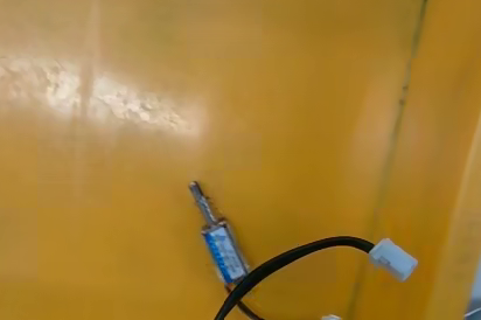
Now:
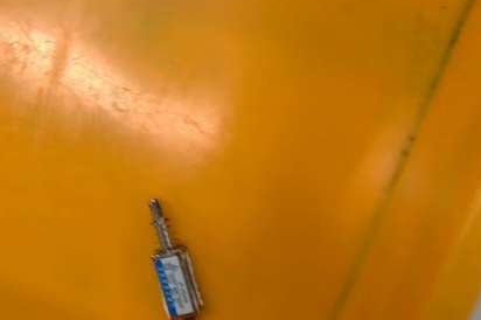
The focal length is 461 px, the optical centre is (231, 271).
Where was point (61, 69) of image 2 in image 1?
[89, 83]
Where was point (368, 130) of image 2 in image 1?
[366, 87]
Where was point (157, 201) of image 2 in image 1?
[196, 183]
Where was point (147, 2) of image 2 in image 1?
[156, 10]
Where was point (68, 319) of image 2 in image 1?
[133, 304]
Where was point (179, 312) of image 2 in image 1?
[232, 276]
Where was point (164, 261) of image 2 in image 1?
[212, 233]
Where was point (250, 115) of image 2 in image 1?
[262, 93]
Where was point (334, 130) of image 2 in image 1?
[337, 93]
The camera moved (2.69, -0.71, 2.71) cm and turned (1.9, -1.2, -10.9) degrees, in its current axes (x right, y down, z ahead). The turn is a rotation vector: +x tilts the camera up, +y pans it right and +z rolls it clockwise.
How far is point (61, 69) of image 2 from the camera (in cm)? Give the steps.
Same point in image 1: (89, 83)
Lens distortion: small
With the camera's turn undone = (89, 83) rotated by (-1.9, 1.2, 10.9) degrees = (137, 79)
Parallax in x = 137 - 61 = 76 px
Pixels from centre = 137 - 231 = -94 px
Depth = (focal length · move right - pixels from centre · move ahead) / parallax = (461 · 2.69 - (-94) · 2.71) / 76 = (1240.09 - (-254.74)) / 76 = 1494.83 / 76 = 19.7 cm
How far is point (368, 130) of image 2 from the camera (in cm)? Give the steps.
Same point in image 1: (366, 87)
Lens distortion: small
With the camera's turn undone = (366, 87) rotated by (-1.9, 1.2, 10.9) degrees = (406, 133)
Parallax in x = 406 - 368 = 38 px
Pixels from centre = 406 - 231 = 175 px
Depth = (focal length · move right - pixels from centre · move ahead) / parallax = (461 · 2.69 - 175 · 2.71) / 38 = (1240.09 - 474.25) / 38 = 765.84 / 38 = 20.2 cm
